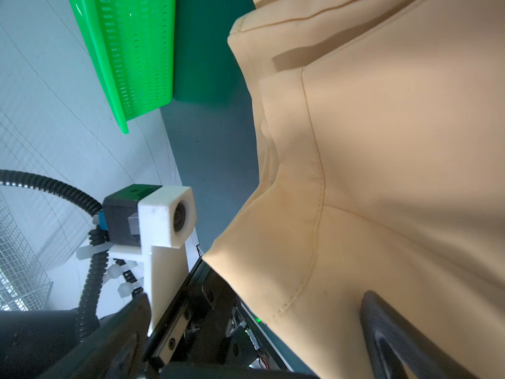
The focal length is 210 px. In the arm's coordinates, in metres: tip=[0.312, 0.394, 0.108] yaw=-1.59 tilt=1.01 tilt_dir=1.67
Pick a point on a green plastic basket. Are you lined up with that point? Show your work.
Green plastic basket: at (127, 29)
Going straight down, the gripper lands at: (304, 269)
Gap right in the image ≈ -0.255 m
Gap up in the image ≈ 0.102 m
Image right, in the arm's axes = (cos(yaw), sin(yaw)) = (cos(-1.59), sin(-1.59)) = (-0.019, -1.000)
Image up, in the arm's axes = (-sin(yaw), cos(yaw)) = (1.000, -0.019)
Move = gap right × image right + gap up × image up = -0.255 × (-0.019, -1.000) + 0.102 × (1.000, -0.019) = (0.107, 0.253) m
Target = tip + move = (0.312, 0.394) + (0.107, 0.253) = (0.419, 0.647) m
Distance to move = √(0.107² + 0.253²) = 0.275 m
Lined up (within 0.02 m)? 0.275 ≥ 0.02, so no
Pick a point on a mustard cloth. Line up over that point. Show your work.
Mustard cloth: at (398, 201)
Going straight down, the gripper lands at: (304, 269)
Gap right in the image ≈ 0.013 m
Gap up in the image ≈ 0.030 m
Image right, in the arm's axes = (cos(yaw), sin(yaw)) = (cos(-1.59), sin(-1.59)) = (-0.019, -1.000)
Image up, in the arm's axes = (-sin(yaw), cos(yaw)) = (1.000, -0.019)
Move = gap right × image right + gap up × image up = 0.013 × (-0.019, -1.000) + 0.030 × (1.000, -0.019) = (0.030, -0.014) m
Target = tip + move = (0.312, 0.394) + (0.030, -0.014) = (0.342, 0.380) m
Distance to move = √(0.030² + (-0.014)²) = 0.033 m
Already lined up (within 0.02 m)? 0.033 ≥ 0.02, so no
